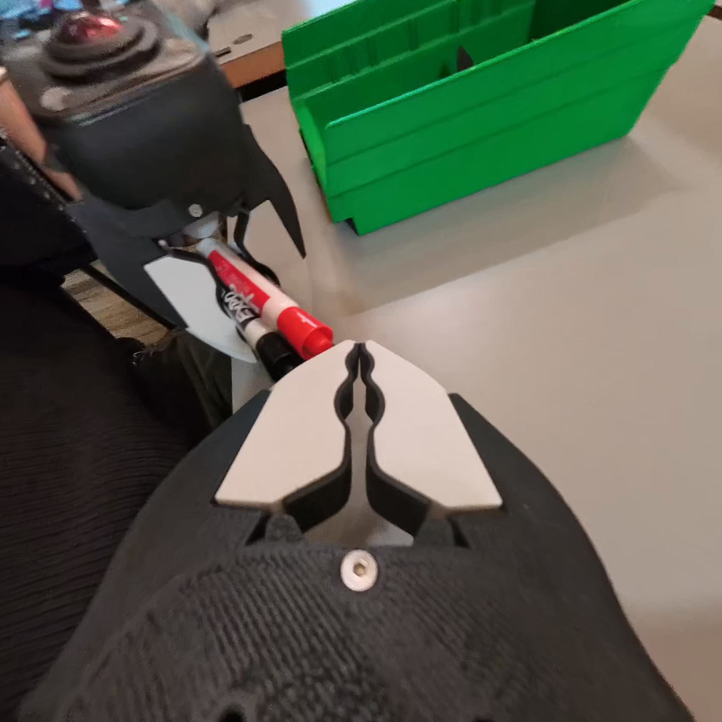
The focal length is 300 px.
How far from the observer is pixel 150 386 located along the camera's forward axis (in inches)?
11.50

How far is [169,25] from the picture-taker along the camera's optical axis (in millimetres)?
72

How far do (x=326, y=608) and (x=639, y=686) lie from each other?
4.5cm

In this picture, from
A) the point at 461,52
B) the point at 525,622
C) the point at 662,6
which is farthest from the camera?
the point at 461,52

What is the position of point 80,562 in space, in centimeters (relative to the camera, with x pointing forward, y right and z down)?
(18.1, -16.8, 12.1)

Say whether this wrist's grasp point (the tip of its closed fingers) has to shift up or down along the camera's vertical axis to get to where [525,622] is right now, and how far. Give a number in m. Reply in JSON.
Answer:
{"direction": "down", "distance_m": 0.046}

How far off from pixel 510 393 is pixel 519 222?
6.26 inches

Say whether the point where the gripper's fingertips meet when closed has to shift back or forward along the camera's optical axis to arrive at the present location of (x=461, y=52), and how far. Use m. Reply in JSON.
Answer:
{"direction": "forward", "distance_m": 0.168}

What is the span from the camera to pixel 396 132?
0.215 metres

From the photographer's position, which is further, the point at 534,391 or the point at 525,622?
the point at 534,391

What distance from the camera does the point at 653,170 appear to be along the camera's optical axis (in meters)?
0.255

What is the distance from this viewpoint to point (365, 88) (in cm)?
34.8

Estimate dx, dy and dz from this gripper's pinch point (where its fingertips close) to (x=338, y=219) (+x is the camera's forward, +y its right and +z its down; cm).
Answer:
(12.3, -2.0, -11.8)

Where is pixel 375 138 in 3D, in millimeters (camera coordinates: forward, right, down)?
(215, 10, -158)

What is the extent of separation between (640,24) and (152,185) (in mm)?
318

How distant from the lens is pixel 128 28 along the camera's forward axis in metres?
0.066

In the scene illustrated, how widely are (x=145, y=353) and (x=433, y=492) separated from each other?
39.1cm

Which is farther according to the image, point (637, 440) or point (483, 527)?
point (637, 440)

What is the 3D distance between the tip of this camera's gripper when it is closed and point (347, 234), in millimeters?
195

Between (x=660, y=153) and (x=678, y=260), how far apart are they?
0.121m

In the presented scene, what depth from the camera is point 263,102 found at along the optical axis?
47.9 cm

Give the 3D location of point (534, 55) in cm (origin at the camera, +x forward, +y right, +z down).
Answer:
(19.6, 11.3, -19.8)

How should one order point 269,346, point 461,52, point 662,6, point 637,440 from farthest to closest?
point 461,52 → point 662,6 → point 637,440 → point 269,346

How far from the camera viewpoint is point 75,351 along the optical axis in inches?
10.14

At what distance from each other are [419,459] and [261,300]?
11.7 cm

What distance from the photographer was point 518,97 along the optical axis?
218 mm

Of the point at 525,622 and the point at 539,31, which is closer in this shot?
the point at 525,622
